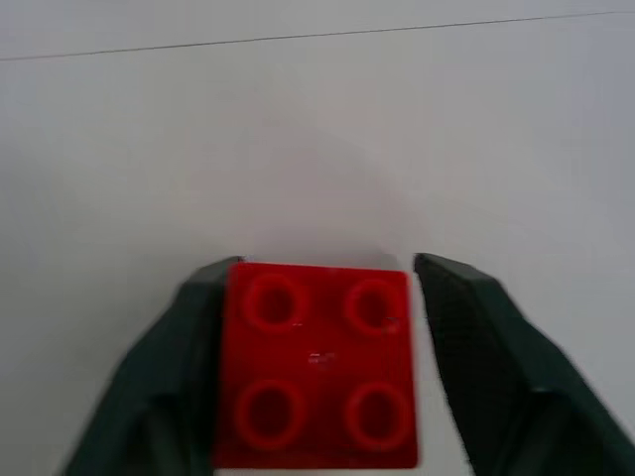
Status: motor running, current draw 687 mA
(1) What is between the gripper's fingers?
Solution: A red block with four round marks
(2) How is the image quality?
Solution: Dim and somewhat blurry
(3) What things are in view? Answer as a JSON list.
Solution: ["red block", "dark gripper fingers", "pale surface"]
(4) For this image, is point (304, 362) less than 0.05 m away from the camera? (yes/no)
Solution: no
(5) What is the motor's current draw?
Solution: The motor's current draw is 687 mA.
